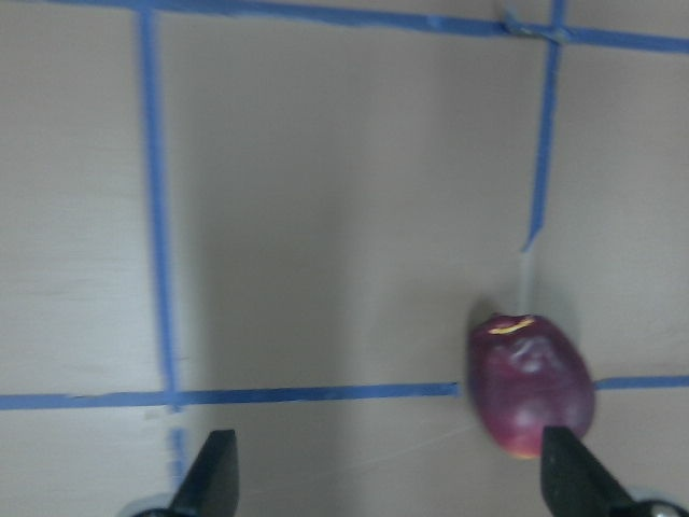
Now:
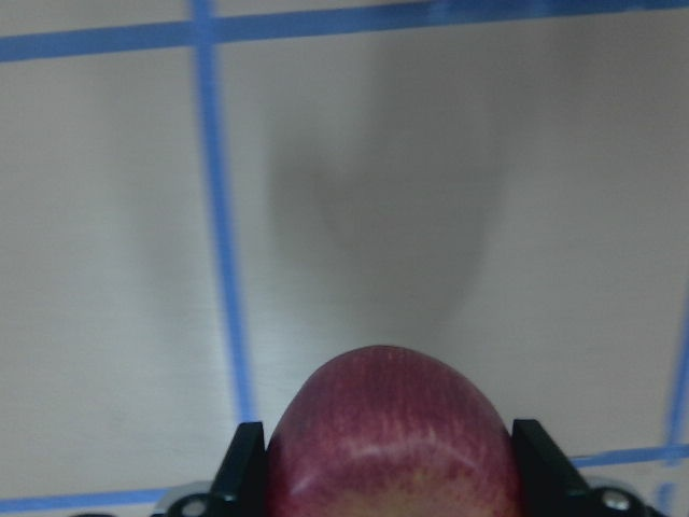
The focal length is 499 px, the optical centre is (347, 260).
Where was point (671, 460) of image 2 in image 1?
[162, 405]
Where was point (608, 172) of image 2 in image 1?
[52, 125]
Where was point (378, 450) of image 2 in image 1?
out of view
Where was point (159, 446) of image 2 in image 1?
out of view
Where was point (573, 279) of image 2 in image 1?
[35, 219]
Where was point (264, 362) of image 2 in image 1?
out of view
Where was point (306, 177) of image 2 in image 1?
out of view
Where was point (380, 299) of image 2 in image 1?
out of view
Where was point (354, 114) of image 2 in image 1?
out of view
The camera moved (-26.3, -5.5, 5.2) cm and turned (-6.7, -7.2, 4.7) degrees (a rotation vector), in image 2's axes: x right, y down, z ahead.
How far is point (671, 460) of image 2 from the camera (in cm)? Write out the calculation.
Match in image 1: (162, 405)
Lens distortion: small
Corrected for the turn = (162, 405) rotated by (6.7, 7.2, -4.7) degrees = (244, 351)
Parallax in x = 244 − 671 = -427 px
Pixels from centre = 244 − 347 = -103 px
Depth = (focal length × move right − pixels from centre × move ahead) / parallax = (499 × (-26.3) − (-103) × 5.2) / (-427) = (-13123.7 − (-535.6)) / (-427) = -12588.1 / (-427) = 29.5 cm
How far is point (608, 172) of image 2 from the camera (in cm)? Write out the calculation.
Match in image 1: (52, 125)
Lens distortion: small
Corrected for the turn = (52, 125) rotated by (6.7, 7.2, -4.7) degrees = (111, 93)
Parallax in x = 111 − 608 = -497 px
Pixels from centre = 111 − 347 = -236 px
Depth = (focal length × move right − pixels from centre × move ahead) / parallax = (499 × (-26.3) − (-236) × 5.2) / (-497) = (-13123.7 − (-1227.2)) / (-497) = -11896.5 / (-497) = 23.9 cm
